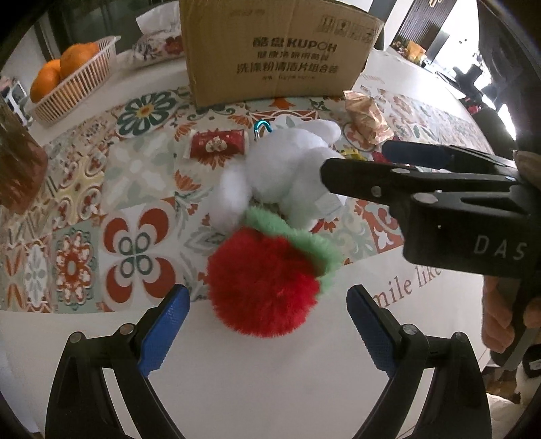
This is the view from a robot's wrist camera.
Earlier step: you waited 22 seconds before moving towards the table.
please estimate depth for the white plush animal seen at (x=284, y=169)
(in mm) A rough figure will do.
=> 148
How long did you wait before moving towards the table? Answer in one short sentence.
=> I waited 22 seconds.
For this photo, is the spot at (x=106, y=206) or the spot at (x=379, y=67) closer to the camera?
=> spot at (x=106, y=206)
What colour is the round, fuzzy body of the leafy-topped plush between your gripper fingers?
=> The round, fuzzy body is red.
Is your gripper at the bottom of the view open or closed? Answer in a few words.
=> It is open.
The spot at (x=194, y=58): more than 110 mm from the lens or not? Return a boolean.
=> true
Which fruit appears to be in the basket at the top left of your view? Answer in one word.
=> Oranges
